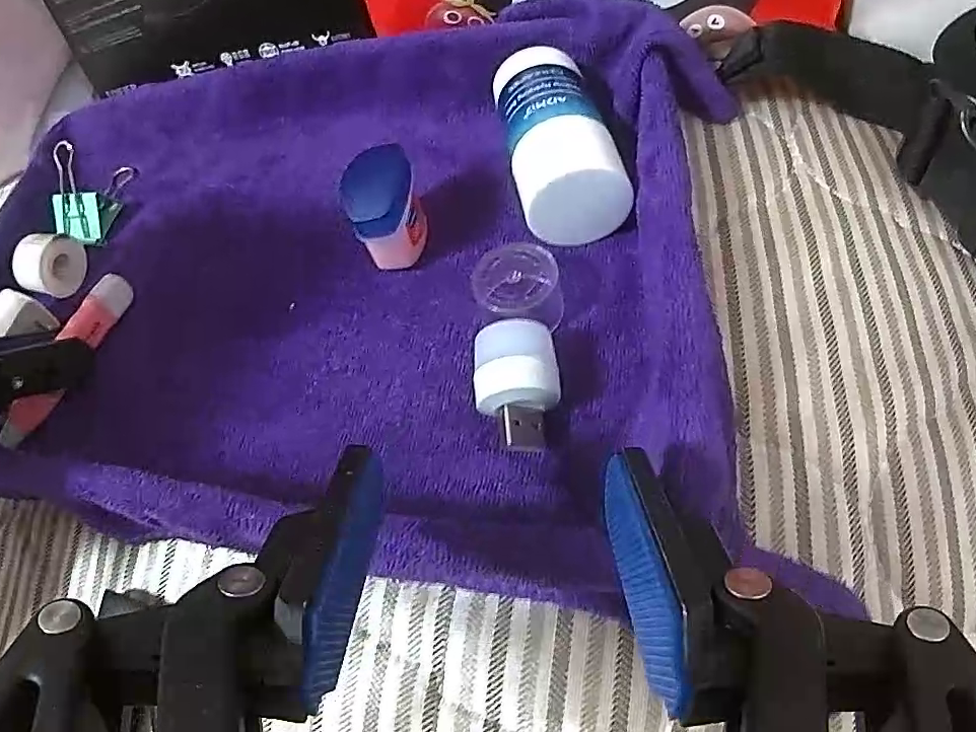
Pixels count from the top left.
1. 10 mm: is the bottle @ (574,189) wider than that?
yes
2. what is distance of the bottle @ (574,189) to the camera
The picture puts the bottle @ (574,189) at a depth of 188 mm.
